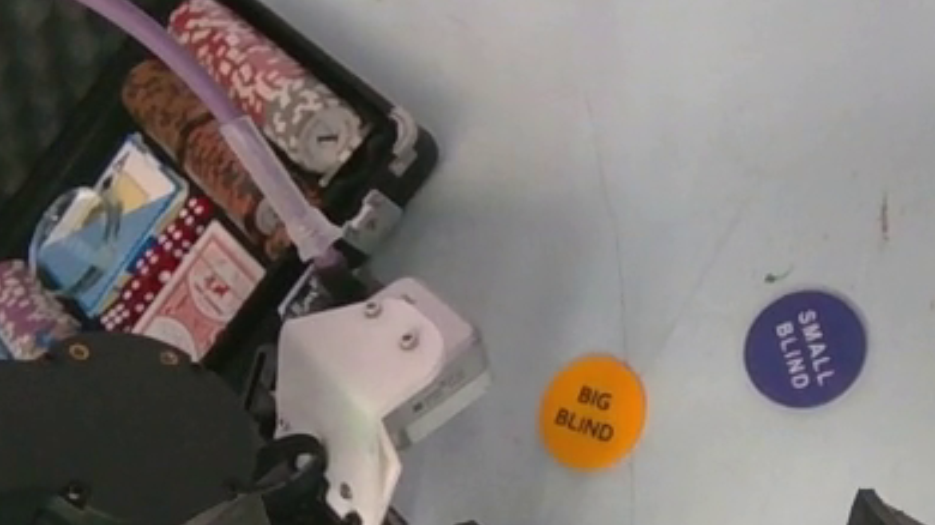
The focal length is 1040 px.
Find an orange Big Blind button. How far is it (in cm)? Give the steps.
Pixel: (593, 403)
Opposite edges: (593, 355), (593, 468)
Size in pixels = 468 - 355 = 113 px
Physical size: about 4.9 cm
Depth = focal length * physical size / size in pixels = 1040 * 4.9 / 113 = 45.1 cm
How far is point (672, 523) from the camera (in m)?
0.41
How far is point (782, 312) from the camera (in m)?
0.41
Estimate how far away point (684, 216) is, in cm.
44.7
